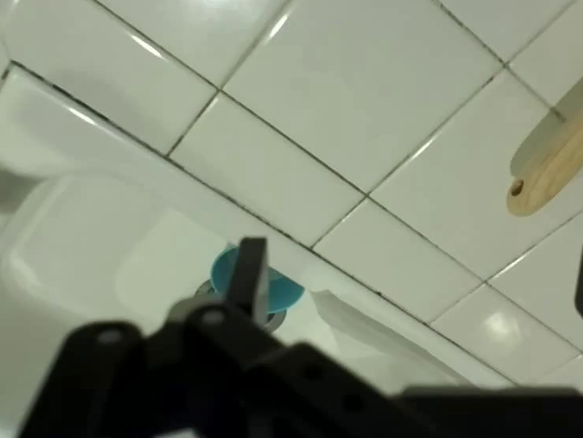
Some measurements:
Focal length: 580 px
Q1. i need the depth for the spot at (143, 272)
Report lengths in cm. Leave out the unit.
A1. 42.2

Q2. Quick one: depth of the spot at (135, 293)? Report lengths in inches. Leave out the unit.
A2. 17.2

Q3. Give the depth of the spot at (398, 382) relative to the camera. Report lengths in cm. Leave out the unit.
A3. 45.0

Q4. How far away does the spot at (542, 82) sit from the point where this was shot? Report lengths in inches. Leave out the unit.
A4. 12.2

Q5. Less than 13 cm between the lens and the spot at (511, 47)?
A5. no

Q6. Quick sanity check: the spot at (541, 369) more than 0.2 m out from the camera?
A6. yes

